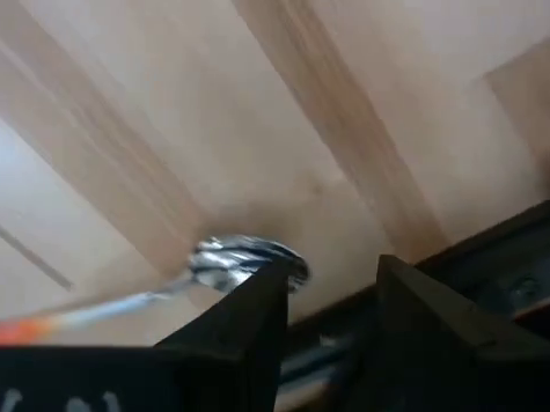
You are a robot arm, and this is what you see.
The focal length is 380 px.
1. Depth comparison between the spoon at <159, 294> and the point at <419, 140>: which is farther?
the spoon at <159, 294>
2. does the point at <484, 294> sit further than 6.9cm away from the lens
yes
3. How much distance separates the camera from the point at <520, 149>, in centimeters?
14.2cm
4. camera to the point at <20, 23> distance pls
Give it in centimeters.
13.4cm
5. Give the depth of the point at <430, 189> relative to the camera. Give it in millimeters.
154mm
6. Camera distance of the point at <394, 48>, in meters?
0.128m
